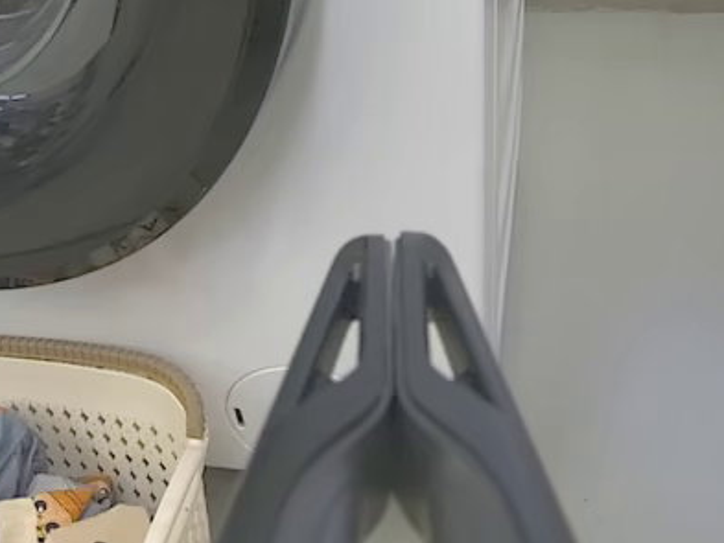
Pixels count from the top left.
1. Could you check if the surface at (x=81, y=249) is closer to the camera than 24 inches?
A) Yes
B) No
A
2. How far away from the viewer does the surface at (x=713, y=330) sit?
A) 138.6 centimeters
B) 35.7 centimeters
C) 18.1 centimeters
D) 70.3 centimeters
D
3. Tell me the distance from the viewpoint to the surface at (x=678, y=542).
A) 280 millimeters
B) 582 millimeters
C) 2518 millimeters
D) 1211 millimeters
B
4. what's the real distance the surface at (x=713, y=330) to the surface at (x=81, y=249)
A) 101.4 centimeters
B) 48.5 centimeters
B
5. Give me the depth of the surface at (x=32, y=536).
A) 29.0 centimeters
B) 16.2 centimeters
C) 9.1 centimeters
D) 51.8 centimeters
D
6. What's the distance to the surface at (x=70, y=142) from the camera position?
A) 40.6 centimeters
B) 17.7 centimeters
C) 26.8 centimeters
A
